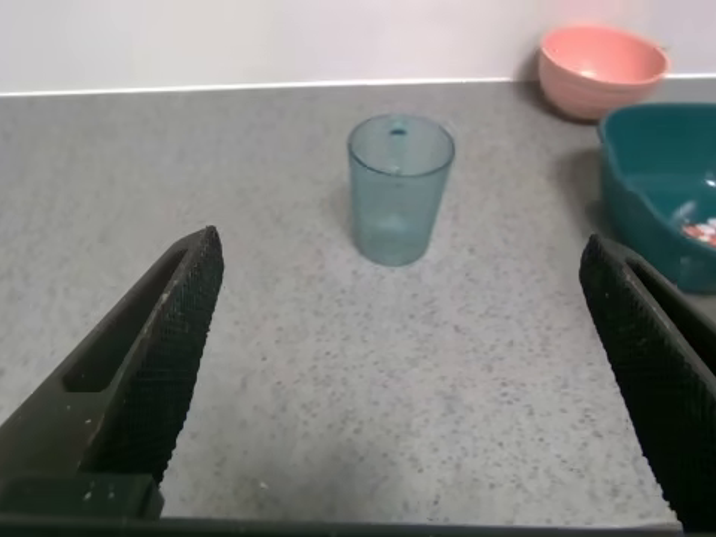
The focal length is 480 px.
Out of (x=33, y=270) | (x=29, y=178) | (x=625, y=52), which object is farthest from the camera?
(x=625, y=52)

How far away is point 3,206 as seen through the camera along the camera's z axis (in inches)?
18.88

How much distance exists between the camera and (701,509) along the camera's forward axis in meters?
0.08

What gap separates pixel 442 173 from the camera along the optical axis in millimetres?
361

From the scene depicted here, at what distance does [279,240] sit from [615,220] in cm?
31.8

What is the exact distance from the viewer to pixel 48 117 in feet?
1.93

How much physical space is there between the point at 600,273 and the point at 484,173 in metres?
0.44

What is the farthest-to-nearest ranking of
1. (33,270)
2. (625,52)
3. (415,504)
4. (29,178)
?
(625,52), (29,178), (33,270), (415,504)

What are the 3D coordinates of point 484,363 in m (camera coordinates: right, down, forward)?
(0.098, 0.073, 0.374)

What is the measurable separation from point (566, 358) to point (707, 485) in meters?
0.33

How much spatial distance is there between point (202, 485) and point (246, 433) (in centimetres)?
4.2

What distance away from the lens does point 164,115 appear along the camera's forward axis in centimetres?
59.3

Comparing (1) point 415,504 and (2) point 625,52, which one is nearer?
(1) point 415,504

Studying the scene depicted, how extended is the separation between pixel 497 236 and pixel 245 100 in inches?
14.57

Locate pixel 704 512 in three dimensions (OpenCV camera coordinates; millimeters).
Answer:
(55, 38, 75)

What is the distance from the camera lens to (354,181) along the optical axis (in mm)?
384

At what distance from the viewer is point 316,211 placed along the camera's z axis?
1.590ft

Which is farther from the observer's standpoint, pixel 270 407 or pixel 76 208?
pixel 76 208

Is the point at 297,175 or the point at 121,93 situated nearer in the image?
the point at 297,175

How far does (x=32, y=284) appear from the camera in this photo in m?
0.42

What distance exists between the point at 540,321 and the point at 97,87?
609 millimetres

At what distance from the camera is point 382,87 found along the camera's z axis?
64.9cm

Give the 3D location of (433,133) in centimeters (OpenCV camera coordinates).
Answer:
(6.3, -11.3, 40.4)
